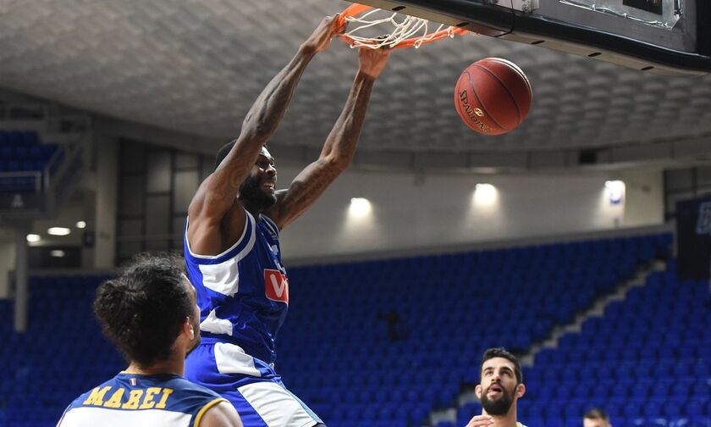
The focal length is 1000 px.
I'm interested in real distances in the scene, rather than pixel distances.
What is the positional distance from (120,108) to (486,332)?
692 cm

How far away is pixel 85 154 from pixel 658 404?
11090mm

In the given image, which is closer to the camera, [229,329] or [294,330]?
[229,329]

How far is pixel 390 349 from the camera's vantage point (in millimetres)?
14758

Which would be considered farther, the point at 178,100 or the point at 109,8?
the point at 178,100

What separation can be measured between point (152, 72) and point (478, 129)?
1023cm

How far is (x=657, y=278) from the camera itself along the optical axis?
14477mm

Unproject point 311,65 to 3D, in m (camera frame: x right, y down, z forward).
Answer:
(-0.58, -1.92, 13.00)

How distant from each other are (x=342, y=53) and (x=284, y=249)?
6.56m

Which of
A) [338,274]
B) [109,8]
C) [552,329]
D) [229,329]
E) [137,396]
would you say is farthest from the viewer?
[338,274]

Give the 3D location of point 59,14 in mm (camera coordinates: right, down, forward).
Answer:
(-3764, -2525, 12734)

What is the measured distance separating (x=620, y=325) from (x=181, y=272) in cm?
1223

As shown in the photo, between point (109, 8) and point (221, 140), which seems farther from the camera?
point (221, 140)

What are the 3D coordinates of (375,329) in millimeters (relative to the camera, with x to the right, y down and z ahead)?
(306, 1791, 15406)

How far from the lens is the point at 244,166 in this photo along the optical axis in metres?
3.31

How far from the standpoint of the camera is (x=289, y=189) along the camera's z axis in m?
3.91

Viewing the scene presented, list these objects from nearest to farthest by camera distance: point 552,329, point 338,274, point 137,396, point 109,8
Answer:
point 137,396
point 109,8
point 552,329
point 338,274

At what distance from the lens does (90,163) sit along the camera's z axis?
18172mm

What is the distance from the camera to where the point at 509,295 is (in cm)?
1516

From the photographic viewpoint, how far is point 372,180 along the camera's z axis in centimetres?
1781

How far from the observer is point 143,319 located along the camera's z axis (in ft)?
7.03

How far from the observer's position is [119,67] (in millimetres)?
14141

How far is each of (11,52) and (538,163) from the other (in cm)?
845
